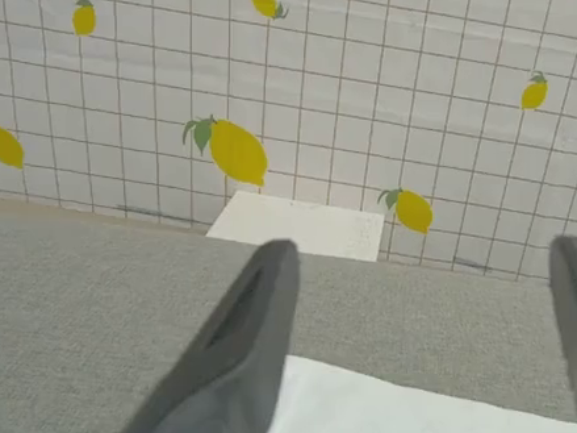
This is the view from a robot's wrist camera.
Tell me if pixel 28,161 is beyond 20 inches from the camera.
Yes

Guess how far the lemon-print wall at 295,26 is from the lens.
Around 33.5 inches

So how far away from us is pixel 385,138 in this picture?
Around 35.2 inches

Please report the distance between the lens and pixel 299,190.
Around 37.8 inches

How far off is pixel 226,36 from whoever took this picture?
Around 34.5 inches

